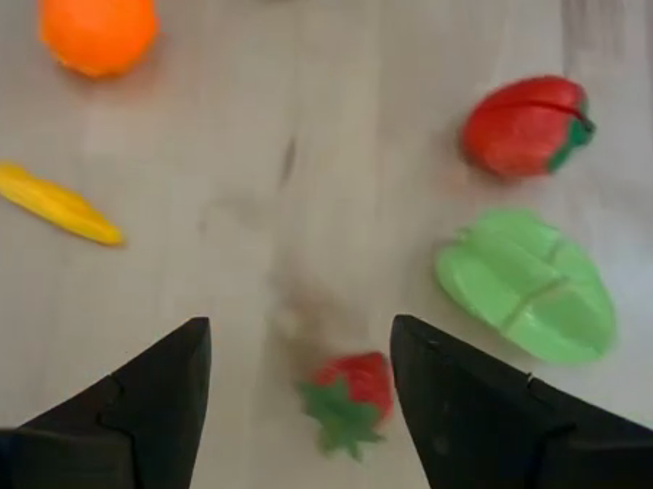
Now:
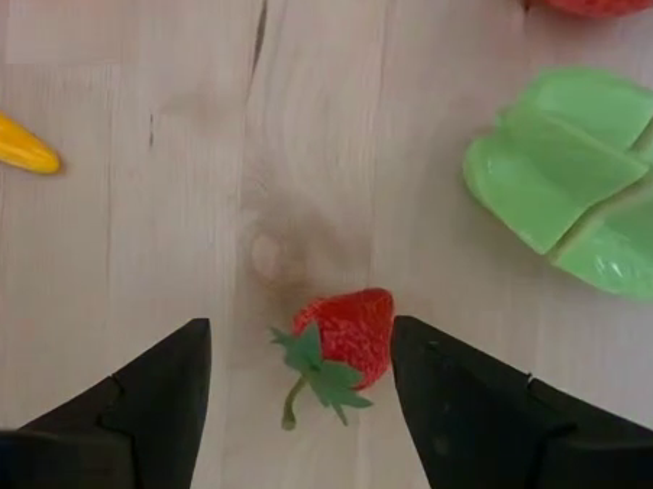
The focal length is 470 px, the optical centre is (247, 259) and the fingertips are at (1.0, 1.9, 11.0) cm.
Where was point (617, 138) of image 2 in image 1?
[537, 253]
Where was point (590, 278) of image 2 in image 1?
[528, 347]
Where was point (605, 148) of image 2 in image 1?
[533, 258]
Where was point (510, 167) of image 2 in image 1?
[473, 266]
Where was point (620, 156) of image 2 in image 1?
[542, 264]
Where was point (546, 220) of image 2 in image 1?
[498, 304]
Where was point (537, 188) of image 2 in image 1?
[492, 282]
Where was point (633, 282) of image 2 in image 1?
[556, 352]
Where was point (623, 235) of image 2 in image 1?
[547, 318]
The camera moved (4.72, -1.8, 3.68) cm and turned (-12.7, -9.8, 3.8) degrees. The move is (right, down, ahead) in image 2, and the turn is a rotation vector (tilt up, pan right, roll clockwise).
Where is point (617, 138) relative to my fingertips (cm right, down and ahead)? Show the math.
Match in image 1: (537, 253)
Lens distortion: small
Corrected for the turn = (537, 253) rotated by (12.7, 9.8, -3.8) degrees = (671, 112)
Disparity in x = 671 − 617 = 54 px
Pixels from centre = 671 − 247 = 424 px
Depth = (focal length × move right − pixels from centre × move ahead) ÷ disparity = (470 × 4.72 − 424 × 3.68) ÷ 54 = (2218.4 − 1560.32) ÷ 54 = 658.08 ÷ 54 = 12.2 cm
Right of the camera = (x − centre x) × depth ÷ focal length = (617 − 247) × 12.2 ÷ 470 = 9.6 cm
Down from the camera = (y − centre y) × depth ÷ focal length = (138 − 259) × 12.2 ÷ 470 = -3.1 cm
From the fingertips = (right, down, depth) − fingertips = (9.6, -3.1, 12.2) − (1.0, 1.9, 11.0) = (8.6, -5.0, 1.2) cm
If I closed now, would that point be between the fingertips? no
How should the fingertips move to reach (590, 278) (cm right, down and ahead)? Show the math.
Match in image 1: (528, 347)
Lens distortion: small
Corrected for the turn = (528, 347) rotated by (12.7, 9.8, -3.8) degrees = (648, 222)
Disparity in x = 648 − 590 = 58 px
Pixels from centre = 648 − 247 = 401 px
Depth = (focal length × move right − pixels from centre × move ahead) ÷ disparity = (470 × 4.72 − 401 × 3.68) ÷ 58 = (2218.4 − 1475.68) ÷ 58 = 742.72 ÷ 58 = 12.8 cm
Right of the camera = (x − centre x) × depth ÷ focal length = (590 − 247) × 12.8 ÷ 470 = 9.3 cm
Down from the camera = (y − centre y) × depth ÷ focal length = (278 − 259) × 12.8 ÷ 470 = 0.5 cm
From the fingertips = (right, down, depth) − fingertips = (9.3, 0.5, 12.8) − (1.0, 1.9, 11.0) = (8.3, -1.4, 1.8) cm
If I closed now, would that point be between the fingertips? no
